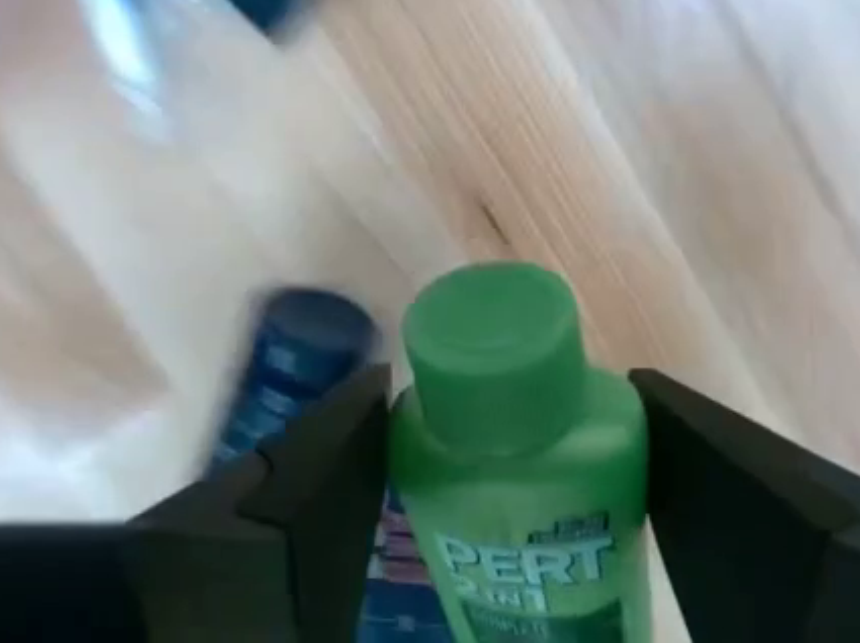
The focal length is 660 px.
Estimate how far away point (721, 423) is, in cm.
8.3
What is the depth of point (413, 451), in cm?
8.6
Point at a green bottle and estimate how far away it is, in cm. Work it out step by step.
Pixel: (512, 472)
Endpoints: (391, 455), (646, 451)
Size in the image = sqrt((646 - 391)^2 + (455 - 451)^2) = 255 px
True size ≈ 3.4 cm
Depth = focal length * true size / size in the image = 660 * 3.4 / 255 = 8.8 cm
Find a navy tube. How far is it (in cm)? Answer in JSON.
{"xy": [288, 371], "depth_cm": 14.5}
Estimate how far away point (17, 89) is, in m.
0.166
